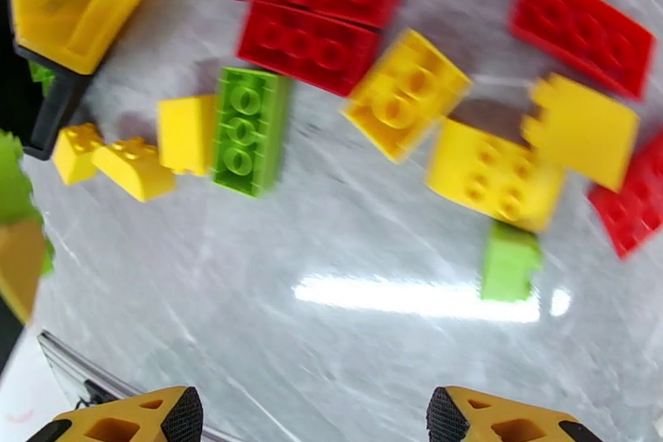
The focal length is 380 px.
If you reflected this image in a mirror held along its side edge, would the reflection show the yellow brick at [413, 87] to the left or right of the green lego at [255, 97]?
left

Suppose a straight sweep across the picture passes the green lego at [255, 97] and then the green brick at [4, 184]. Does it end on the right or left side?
left

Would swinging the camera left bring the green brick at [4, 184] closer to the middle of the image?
yes

